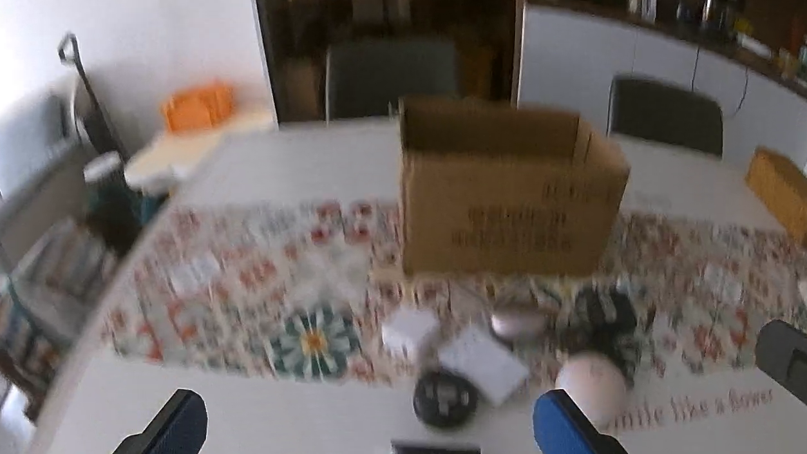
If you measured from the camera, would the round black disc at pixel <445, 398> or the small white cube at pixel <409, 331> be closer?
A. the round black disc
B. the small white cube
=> A
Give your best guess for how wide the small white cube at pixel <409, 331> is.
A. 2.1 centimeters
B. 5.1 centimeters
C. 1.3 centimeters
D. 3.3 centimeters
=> B
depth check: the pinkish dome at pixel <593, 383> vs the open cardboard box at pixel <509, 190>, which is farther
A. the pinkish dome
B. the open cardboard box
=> B
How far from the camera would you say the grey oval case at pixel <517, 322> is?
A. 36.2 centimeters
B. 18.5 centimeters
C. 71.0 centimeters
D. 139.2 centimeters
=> A
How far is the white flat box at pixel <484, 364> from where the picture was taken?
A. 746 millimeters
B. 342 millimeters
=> B
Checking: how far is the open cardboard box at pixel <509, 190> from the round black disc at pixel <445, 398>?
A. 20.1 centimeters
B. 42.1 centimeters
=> A
